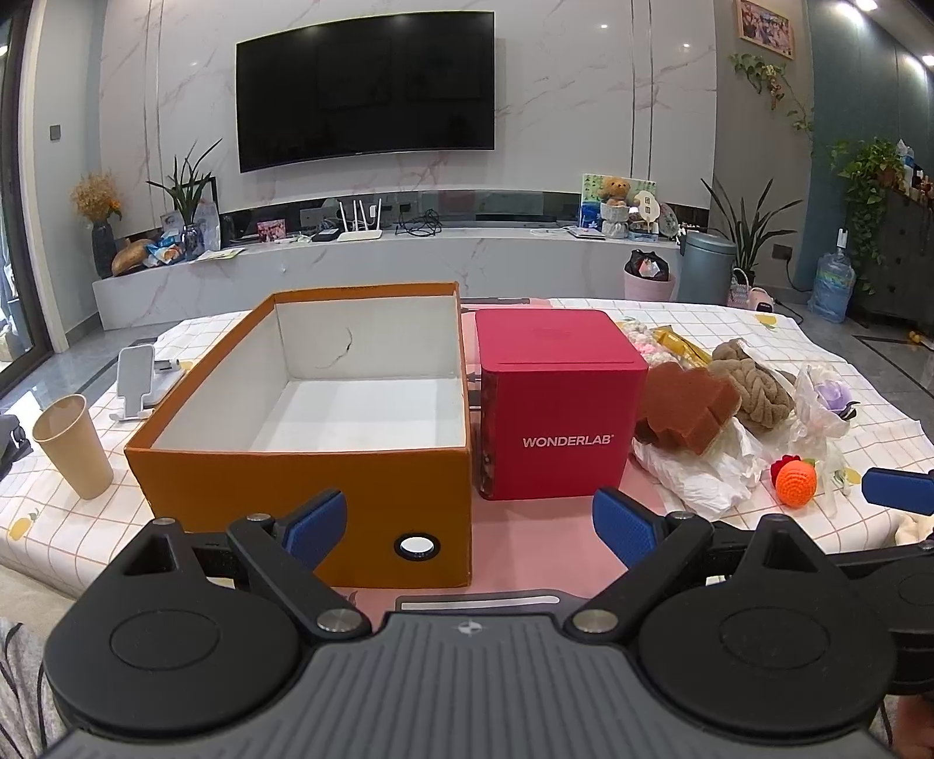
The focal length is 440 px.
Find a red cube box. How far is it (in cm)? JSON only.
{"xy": [562, 380], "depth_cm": 27.9}
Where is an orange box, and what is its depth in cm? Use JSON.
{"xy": [342, 388], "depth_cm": 47.5}
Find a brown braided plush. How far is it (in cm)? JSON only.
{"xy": [766, 407], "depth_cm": 36.0}
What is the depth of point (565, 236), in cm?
177.8
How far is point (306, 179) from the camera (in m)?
1.763
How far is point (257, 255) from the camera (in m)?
1.689
